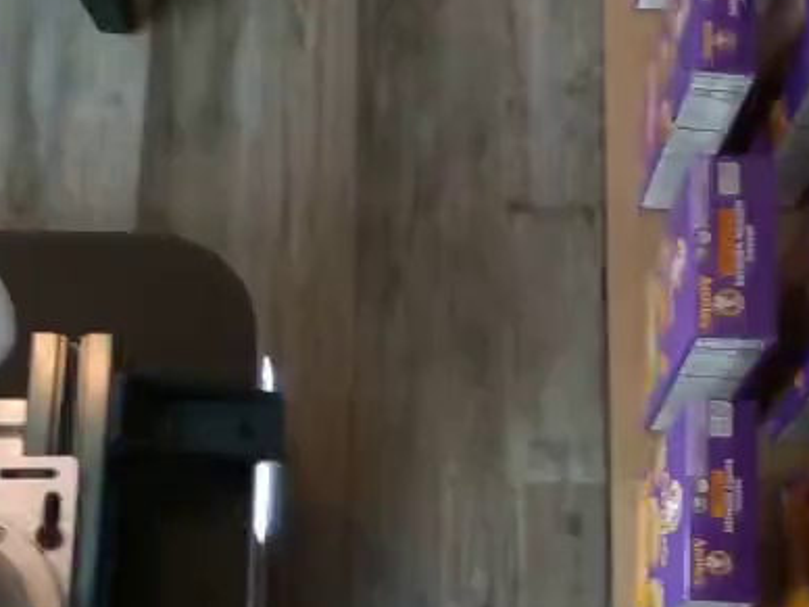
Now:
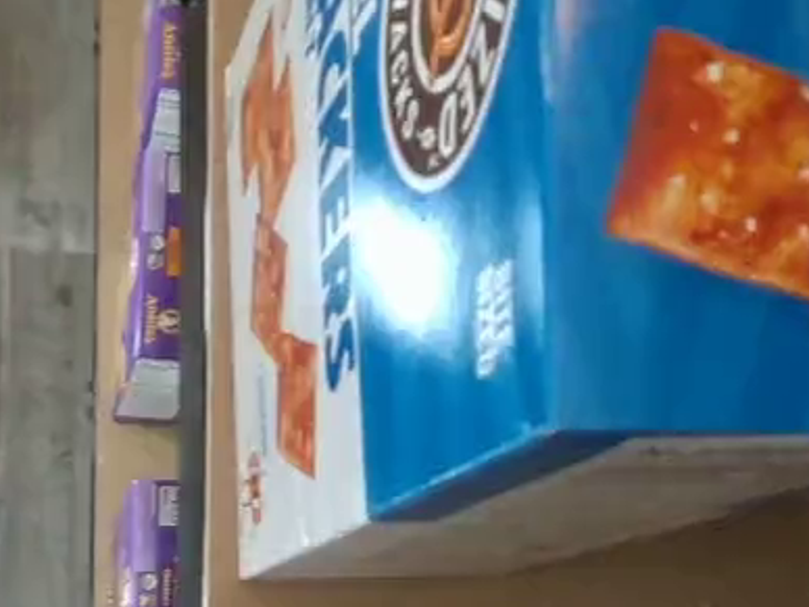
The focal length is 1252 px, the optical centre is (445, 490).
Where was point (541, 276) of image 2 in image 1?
out of view
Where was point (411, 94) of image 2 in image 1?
out of view
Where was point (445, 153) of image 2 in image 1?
out of view
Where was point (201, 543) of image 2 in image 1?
out of view
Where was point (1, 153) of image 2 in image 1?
[513, 399]
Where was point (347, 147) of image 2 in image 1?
out of view
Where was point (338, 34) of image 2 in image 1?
out of view
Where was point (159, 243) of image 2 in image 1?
[701, 488]
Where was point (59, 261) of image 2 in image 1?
[567, 496]
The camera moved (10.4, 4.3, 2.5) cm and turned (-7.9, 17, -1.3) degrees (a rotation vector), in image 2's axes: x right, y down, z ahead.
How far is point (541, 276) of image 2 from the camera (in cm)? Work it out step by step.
In image 1: out of view, so can't triangulate
Depth ~ 13.6 cm
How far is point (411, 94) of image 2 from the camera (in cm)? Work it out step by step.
In image 1: out of view, so can't triangulate
Depth ~ 18.7 cm
